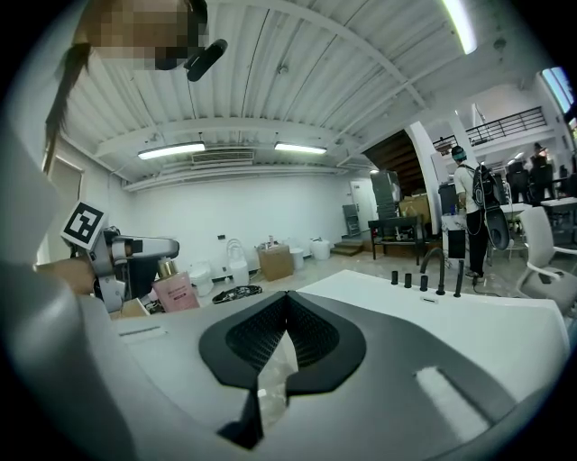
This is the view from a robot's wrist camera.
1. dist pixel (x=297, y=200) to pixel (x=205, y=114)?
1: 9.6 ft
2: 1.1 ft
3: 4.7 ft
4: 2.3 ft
1
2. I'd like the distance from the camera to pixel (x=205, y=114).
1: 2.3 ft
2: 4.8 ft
2
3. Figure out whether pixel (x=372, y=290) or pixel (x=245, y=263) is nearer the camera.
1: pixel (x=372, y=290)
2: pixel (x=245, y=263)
1
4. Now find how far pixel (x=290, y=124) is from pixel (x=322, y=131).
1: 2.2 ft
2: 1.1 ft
1
